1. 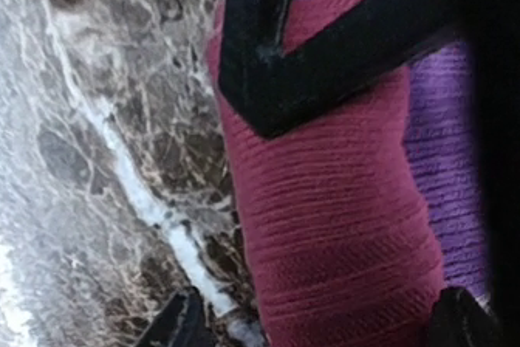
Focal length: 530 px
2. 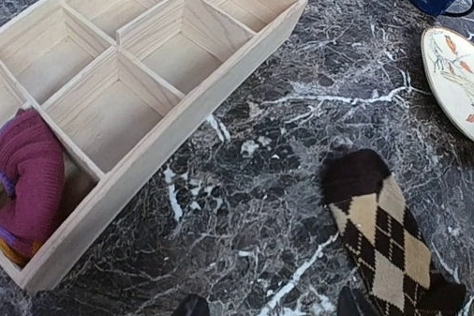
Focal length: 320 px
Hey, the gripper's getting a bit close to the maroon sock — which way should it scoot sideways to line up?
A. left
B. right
A.

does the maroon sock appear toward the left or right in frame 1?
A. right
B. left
A.

